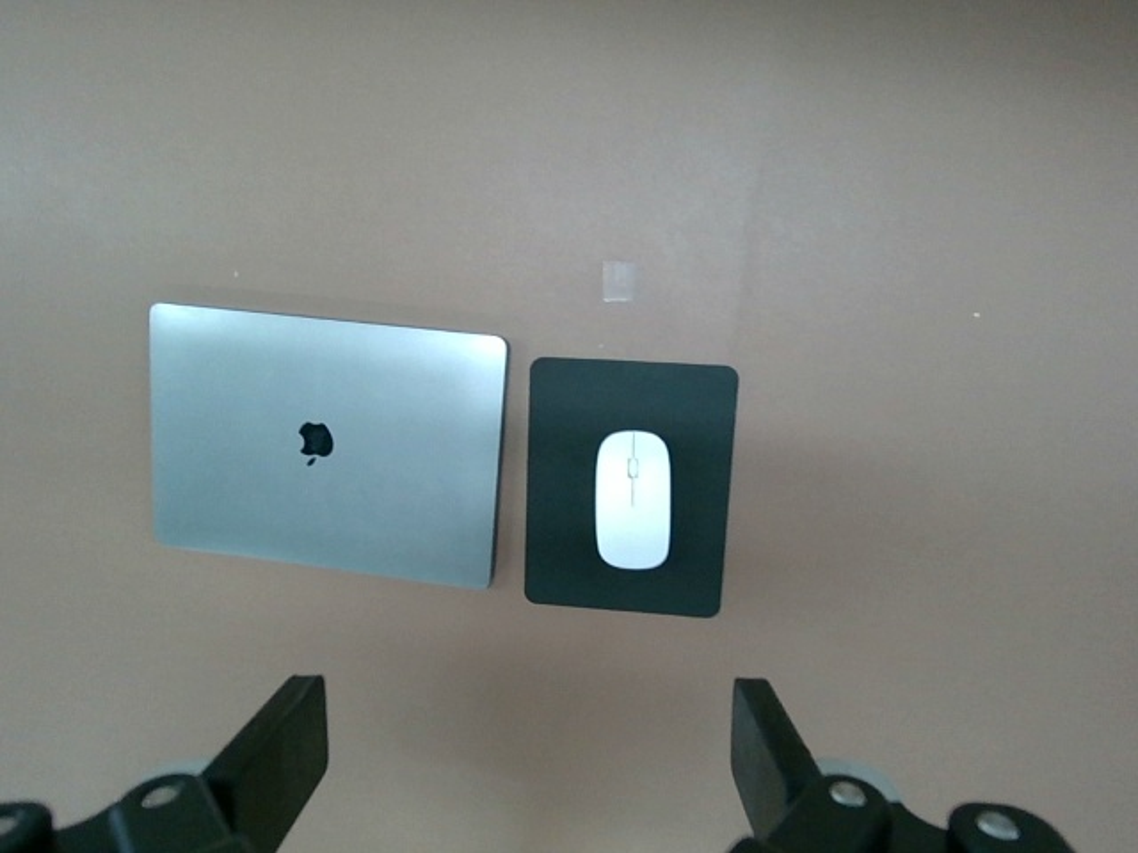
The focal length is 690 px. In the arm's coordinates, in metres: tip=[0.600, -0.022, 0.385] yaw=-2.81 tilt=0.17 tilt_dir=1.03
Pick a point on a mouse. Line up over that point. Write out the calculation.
Mouse: at (633, 462)
Where the gripper would land: (625, 415)
Error right in the picture ≈ 0.008 m
Error up in the picture ≈ -0.035 m
Picture right, in the arm's axes = (cos(yaw), sin(yaw)) = (cos(-2.81), sin(-2.81)) = (-0.946, -0.326)
Picture up, in the arm's axes = (-sin(yaw), cos(yaw)) = (0.326, -0.946)
Move = error right × picture right + error up × picture up = 0.008 × (-0.946, -0.326) + (-0.035) × (0.326, -0.946) = (-0.019, 0.031) m
Goal = tip + move = (0.600, -0.022) + (-0.019, 0.031) = (0.581, 0.009) m
Distance to move = √((-0.019)² + 0.031²) = 0.036 m
Lined up to begin with (within 0.02 m)? 0.036 ≥ 0.02, so no
